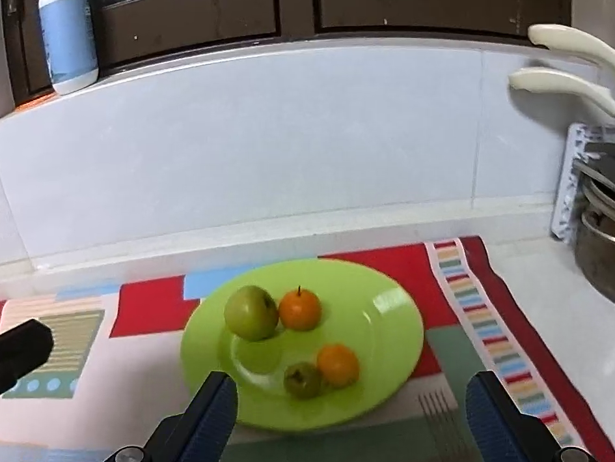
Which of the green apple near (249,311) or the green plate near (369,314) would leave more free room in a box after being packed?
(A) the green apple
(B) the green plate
A
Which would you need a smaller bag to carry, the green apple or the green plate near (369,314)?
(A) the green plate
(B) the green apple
B
